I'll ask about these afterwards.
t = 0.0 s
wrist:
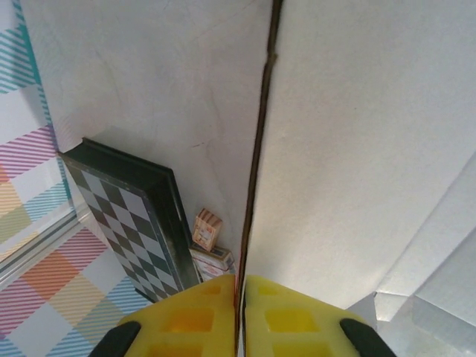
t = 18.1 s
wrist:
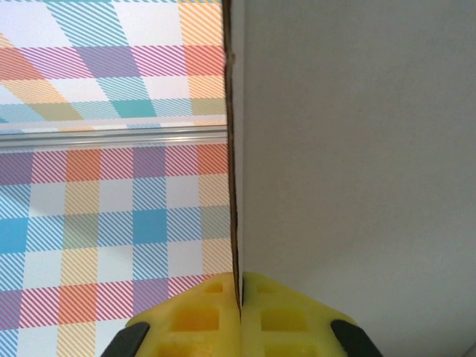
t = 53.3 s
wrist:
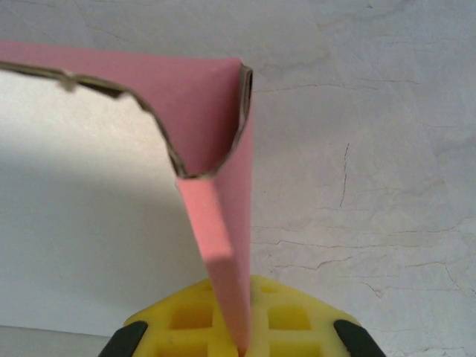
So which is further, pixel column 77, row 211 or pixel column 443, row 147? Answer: The more distant is pixel column 443, row 147.
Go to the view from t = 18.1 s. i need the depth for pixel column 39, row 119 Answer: The camera is 69.5cm from pixel column 39, row 119.
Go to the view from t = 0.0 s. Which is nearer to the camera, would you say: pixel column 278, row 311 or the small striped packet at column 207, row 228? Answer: Pixel column 278, row 311 is nearer the lens.
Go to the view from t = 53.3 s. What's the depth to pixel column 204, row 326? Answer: Estimated at 7.2cm.
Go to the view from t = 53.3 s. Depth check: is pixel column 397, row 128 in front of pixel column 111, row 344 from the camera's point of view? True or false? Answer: False.
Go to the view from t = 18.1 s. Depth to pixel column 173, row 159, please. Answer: Close to 80.6cm.
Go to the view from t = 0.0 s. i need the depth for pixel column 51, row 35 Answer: 32.0cm from the camera.
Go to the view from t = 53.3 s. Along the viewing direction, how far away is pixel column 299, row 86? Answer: 20.6cm.
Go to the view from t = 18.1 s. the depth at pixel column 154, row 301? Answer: The camera is 71.7cm from pixel column 154, row 301.
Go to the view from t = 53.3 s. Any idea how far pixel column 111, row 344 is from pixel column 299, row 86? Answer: My estimate is 19.2cm.
